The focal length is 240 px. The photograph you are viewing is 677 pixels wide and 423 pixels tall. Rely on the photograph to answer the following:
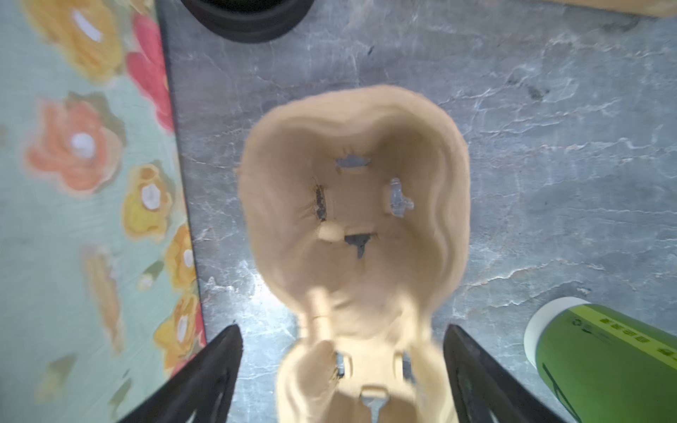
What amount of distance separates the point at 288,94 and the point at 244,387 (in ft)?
0.648

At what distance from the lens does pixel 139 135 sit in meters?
0.116

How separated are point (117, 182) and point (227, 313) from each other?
0.105m

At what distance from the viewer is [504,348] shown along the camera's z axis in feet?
0.590

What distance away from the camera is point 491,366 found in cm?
7.0

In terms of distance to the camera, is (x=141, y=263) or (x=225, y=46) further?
(x=225, y=46)

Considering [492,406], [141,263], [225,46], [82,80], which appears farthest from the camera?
[225,46]

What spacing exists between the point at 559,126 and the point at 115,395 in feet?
0.894

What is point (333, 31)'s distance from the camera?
143mm

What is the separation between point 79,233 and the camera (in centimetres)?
8.6

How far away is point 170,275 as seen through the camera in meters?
0.135

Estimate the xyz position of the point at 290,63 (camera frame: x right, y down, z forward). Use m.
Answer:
(-0.032, -0.080, 0.145)

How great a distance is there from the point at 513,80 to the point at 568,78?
0.036 metres

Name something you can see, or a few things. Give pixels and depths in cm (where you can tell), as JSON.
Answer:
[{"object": "pulp cup carrier", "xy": [352, 219]}, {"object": "takeout coffee", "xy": [600, 359], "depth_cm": 13.1}]

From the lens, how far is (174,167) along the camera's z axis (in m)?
0.143

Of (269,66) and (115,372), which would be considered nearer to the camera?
(115,372)

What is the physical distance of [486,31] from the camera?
0.480 ft

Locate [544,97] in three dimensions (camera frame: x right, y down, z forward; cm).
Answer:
(13.0, -6.4, 15.3)
